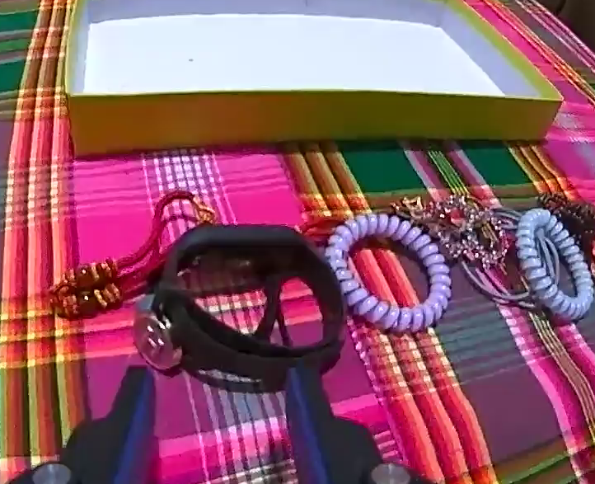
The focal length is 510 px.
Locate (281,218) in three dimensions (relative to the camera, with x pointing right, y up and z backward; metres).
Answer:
(-0.007, 0.010, -0.213)

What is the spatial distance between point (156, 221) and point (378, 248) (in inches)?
3.64

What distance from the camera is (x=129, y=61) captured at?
270mm

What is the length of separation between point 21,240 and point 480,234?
0.19m

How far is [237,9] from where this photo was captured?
32.5cm

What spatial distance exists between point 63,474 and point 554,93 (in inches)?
12.48

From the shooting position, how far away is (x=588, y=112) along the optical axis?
0.35 metres

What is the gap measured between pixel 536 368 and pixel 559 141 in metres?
0.18

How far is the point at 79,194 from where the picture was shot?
20.0 cm

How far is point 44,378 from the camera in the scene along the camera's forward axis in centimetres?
14.6

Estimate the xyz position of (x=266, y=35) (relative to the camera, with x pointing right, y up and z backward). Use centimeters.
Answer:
(-1.7, 13.5, -31.3)

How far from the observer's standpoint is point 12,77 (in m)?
0.25

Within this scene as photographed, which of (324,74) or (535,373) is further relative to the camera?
(324,74)

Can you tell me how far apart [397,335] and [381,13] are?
0.896ft

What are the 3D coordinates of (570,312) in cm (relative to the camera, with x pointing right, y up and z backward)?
(12.2, -3.0, -20.0)

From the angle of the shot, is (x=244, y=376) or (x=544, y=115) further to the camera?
(x=544, y=115)

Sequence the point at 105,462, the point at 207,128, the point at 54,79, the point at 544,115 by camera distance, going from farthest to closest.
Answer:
the point at 544,115, the point at 54,79, the point at 207,128, the point at 105,462

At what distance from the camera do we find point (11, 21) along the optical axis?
0.29 metres

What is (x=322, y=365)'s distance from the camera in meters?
0.17

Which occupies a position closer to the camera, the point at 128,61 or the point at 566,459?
the point at 566,459

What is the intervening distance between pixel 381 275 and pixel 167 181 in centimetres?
9.9

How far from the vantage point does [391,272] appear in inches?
8.10

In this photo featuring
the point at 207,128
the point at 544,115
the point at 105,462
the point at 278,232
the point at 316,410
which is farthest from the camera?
the point at 544,115
